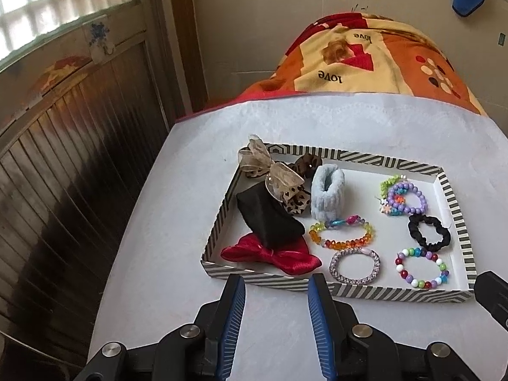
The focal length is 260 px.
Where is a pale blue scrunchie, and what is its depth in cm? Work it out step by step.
Location: (327, 190)
Endpoints: (310, 192), (344, 193)
Size in the image = sqrt((344 - 310)**2 + (193 - 192)**2) = 34 px
Physical size ~ 4.4 cm
Distance from the camera = focal length * physical size / size in the image = 260 * 4.4 / 34 = 33.6 cm
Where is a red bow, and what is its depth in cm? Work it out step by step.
Location: (273, 257)
Endpoints: (222, 249), (319, 259)
Size in the image = sqrt((319 - 222)**2 + (259 - 249)**2) = 98 px
Physical size ~ 10.7 cm
Distance from the camera = focal length * physical size / size in the image = 260 * 10.7 / 98 = 28.4 cm
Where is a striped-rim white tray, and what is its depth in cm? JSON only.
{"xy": [459, 222], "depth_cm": 30.8}
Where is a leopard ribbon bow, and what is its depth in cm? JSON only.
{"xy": [277, 179], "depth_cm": 34.1}
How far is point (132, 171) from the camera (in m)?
0.518
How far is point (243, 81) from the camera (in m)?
0.781
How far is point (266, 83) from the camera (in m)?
0.502
